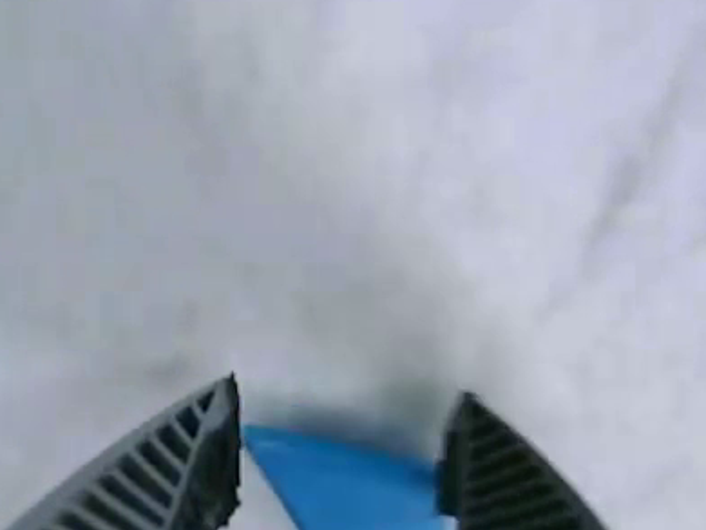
I'd like the distance from the camera to the small light-blue triangle at (361, 523). Roughly is fine.
Answer: About 125 mm
I need the actual distance from the spot at pixel (321, 13) to the small light-blue triangle at (361, 523), not the on-screen one. Roughly is fine.
Answer: About 74 mm
Give me the depth of the spot at pixel (140, 395). Roughly is fine.
Answer: About 119 mm
Estimate the real-world distance between the spot at pixel (417, 284) and the spot at pixel (683, 433). Roughly is fine.
Answer: About 47 mm
What's the depth to the spot at pixel (683, 433)? Roughly is fine.
Answer: About 131 mm
